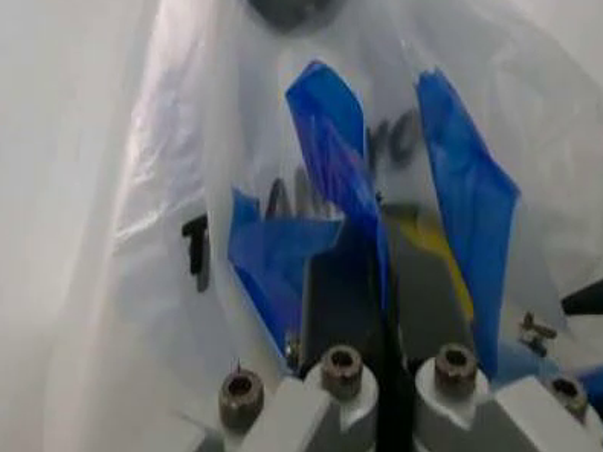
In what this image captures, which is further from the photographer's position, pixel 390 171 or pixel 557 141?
pixel 557 141

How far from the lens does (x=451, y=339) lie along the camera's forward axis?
9.7 cm

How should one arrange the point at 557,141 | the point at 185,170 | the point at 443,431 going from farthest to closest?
the point at 557,141 > the point at 185,170 > the point at 443,431

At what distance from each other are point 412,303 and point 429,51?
171 millimetres

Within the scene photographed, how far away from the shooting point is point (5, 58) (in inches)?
8.11

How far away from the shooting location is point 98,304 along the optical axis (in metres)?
0.22

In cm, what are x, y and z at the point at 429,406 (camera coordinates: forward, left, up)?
(8.4, -2.2, -2.3)

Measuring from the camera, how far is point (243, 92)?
21.4cm

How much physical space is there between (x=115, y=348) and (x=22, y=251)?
0.06 metres

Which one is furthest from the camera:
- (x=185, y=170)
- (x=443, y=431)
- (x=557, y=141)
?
(x=557, y=141)

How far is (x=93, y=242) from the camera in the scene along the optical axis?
0.23 metres

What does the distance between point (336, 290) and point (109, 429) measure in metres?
0.15

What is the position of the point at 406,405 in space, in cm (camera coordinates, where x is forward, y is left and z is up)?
(9.2, -2.0, -2.5)

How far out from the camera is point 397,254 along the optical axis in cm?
11.8

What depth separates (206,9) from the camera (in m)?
0.21

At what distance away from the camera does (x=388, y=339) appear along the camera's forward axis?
0.10 metres

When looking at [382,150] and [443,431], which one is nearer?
[443,431]

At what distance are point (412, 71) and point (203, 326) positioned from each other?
136 millimetres

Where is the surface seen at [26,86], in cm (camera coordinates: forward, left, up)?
(21.2, 11.4, 4.3)

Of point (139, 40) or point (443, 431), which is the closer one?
point (443, 431)

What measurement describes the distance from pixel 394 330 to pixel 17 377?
0.21 metres

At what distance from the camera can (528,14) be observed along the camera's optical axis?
30.3 centimetres

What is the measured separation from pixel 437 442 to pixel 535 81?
268 mm
